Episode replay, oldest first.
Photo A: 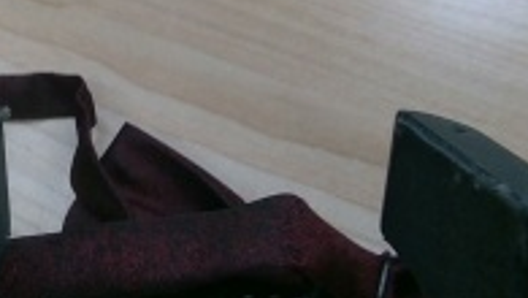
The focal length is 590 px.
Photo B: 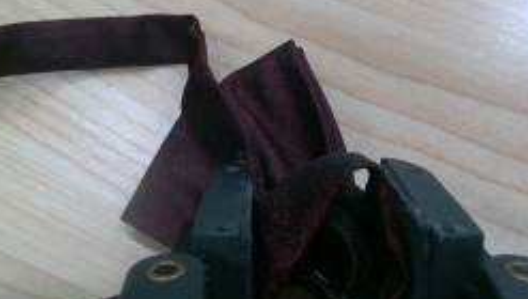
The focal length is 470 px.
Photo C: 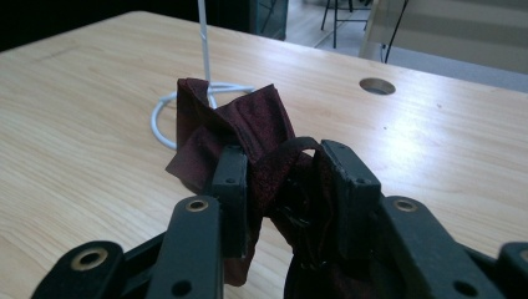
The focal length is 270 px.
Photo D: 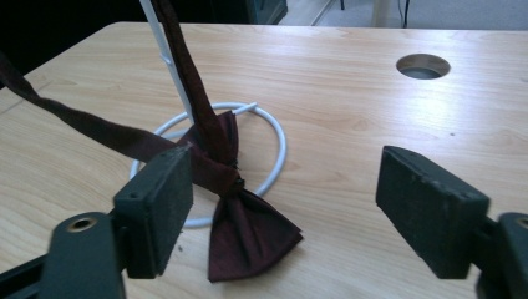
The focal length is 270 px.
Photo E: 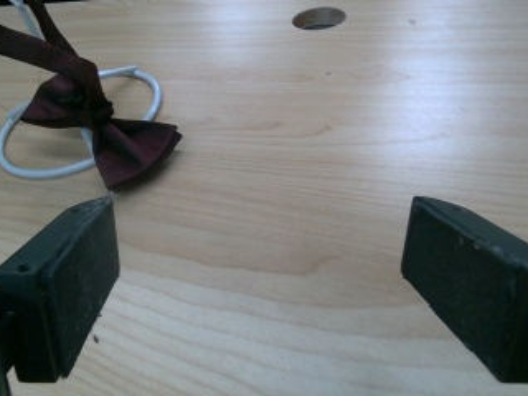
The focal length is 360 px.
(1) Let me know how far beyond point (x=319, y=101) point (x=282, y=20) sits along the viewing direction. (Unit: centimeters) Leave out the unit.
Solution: 9.5
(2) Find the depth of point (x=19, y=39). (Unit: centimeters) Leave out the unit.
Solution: 17.3
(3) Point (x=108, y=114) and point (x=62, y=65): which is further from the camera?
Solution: point (x=108, y=114)
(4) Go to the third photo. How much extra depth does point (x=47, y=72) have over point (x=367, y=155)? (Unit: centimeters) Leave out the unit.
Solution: 11.3
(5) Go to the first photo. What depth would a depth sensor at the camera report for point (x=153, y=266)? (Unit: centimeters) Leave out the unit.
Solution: 9.6
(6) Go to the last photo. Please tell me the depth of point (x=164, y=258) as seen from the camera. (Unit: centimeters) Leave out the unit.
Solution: 18.1
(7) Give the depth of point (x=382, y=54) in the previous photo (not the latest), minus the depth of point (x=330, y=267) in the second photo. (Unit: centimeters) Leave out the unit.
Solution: 21.2
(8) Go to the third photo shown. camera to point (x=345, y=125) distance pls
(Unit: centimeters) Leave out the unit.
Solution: 30.9
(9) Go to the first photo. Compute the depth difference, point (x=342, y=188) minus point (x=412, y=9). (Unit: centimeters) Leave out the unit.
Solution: -3.1
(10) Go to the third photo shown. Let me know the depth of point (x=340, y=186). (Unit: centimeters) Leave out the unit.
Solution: 7.9
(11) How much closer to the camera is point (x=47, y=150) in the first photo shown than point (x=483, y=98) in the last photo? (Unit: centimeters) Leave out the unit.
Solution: 7.1
